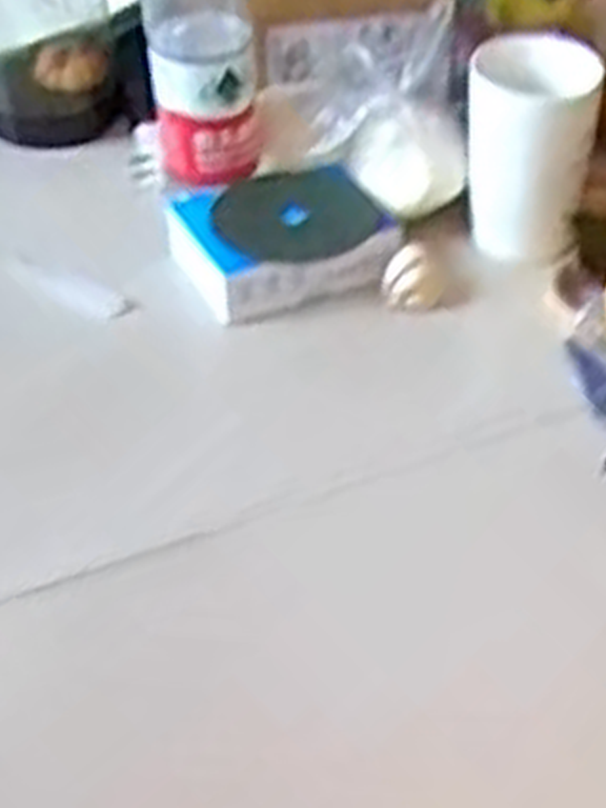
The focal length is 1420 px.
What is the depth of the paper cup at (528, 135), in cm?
91.9
